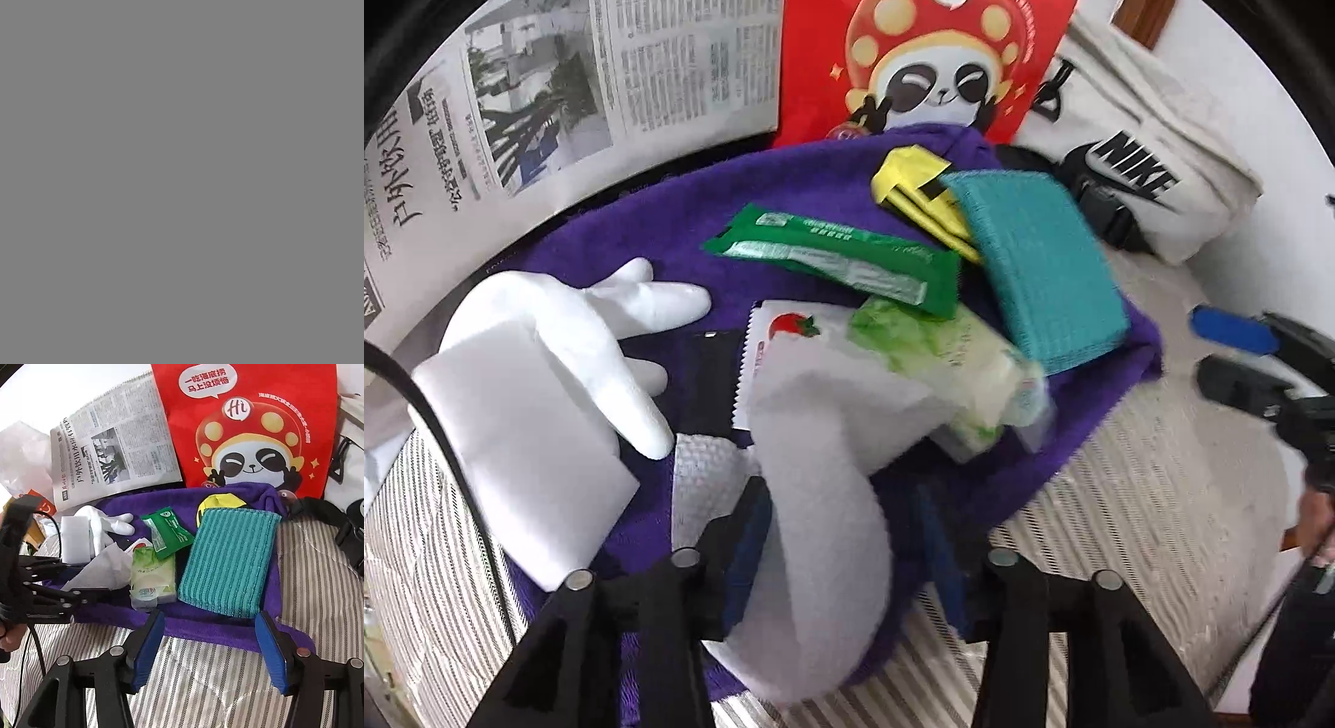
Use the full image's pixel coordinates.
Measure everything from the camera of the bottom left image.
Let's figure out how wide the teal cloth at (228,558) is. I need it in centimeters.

Probably around 8.5 cm.

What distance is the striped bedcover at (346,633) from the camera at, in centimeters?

Depth: 16.0 cm.

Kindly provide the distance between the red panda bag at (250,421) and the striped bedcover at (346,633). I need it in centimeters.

Around 27.4 cm, point to point.

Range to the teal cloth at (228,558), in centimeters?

About 18.7 cm from the camera.

